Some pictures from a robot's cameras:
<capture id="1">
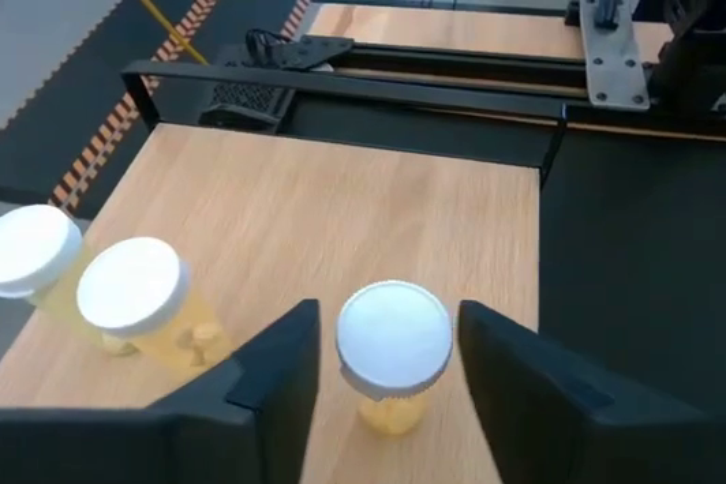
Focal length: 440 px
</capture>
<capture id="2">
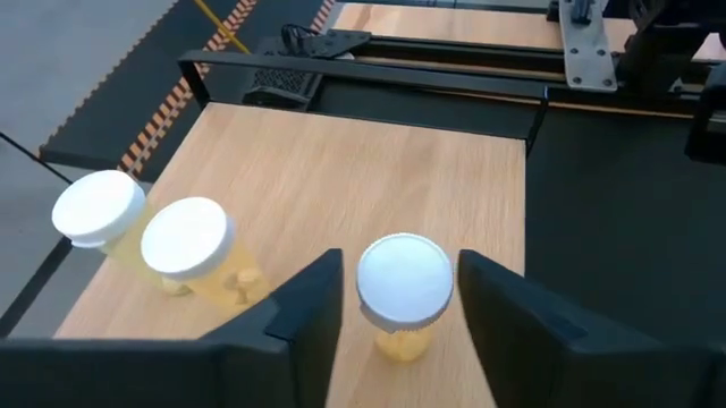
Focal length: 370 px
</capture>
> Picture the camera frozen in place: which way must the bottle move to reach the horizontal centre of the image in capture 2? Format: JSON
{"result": "right"}
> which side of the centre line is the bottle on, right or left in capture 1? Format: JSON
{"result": "left"}
